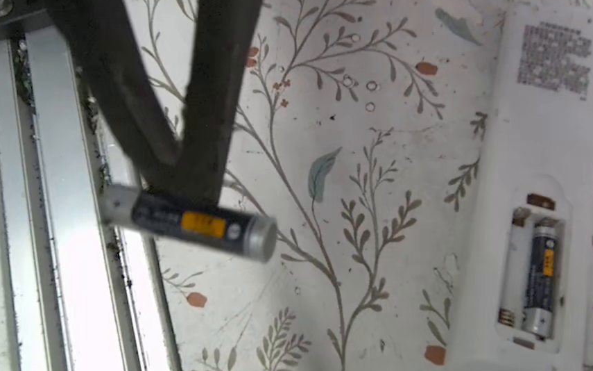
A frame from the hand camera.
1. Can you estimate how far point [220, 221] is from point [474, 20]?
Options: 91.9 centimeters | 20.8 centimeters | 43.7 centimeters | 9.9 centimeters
20.8 centimeters
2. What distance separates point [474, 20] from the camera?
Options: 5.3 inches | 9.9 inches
9.9 inches
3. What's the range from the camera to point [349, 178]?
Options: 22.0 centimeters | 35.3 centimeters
22.0 centimeters
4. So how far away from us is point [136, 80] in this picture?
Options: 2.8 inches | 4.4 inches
4.4 inches
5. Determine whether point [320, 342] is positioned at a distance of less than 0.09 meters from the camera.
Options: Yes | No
No
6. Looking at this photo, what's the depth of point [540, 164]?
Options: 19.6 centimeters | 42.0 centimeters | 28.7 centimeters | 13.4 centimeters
19.6 centimeters
